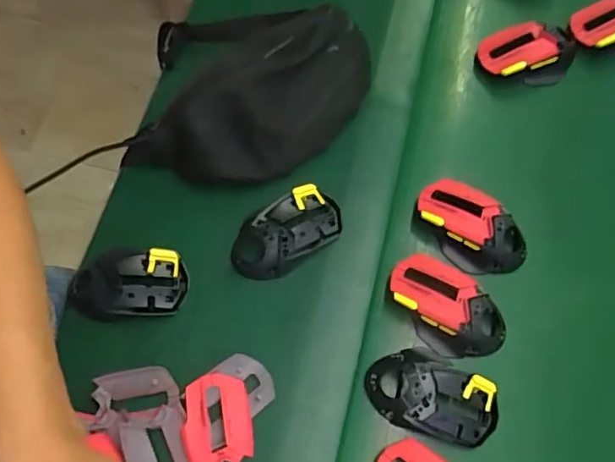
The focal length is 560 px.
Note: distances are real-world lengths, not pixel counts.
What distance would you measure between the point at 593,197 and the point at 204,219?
1.429 feet

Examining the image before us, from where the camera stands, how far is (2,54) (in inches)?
59.38

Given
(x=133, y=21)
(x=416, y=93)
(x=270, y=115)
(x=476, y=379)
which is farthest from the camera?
(x=133, y=21)

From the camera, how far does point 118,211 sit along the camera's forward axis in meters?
0.589

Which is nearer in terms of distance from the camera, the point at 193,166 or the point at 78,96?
the point at 193,166

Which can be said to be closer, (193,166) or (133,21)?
(193,166)

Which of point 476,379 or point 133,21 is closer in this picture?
point 476,379

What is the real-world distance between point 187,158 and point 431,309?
0.289 meters

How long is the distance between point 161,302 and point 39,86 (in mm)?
1235

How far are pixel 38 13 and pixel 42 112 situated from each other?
26.7 centimetres

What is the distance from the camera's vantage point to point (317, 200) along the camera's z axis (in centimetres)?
57.4

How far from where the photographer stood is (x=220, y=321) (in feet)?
1.792

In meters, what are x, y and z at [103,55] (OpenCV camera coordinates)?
(-0.540, -0.464, 1.457)

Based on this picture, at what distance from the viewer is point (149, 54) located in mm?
1409

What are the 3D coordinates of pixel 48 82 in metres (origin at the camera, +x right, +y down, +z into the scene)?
(-0.714, -0.408, 1.513)

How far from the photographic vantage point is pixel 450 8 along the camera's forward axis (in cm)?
68.1

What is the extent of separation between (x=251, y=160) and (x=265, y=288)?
133mm

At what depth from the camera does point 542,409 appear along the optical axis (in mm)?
539

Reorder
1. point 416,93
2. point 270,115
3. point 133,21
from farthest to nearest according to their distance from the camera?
1. point 133,21
2. point 416,93
3. point 270,115

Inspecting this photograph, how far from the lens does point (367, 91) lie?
0.623 metres

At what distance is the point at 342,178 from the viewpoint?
59.5 centimetres

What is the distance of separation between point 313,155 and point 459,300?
0.691ft

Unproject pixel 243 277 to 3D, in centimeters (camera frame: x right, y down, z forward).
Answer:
(-6.5, 4.8, 56.3)
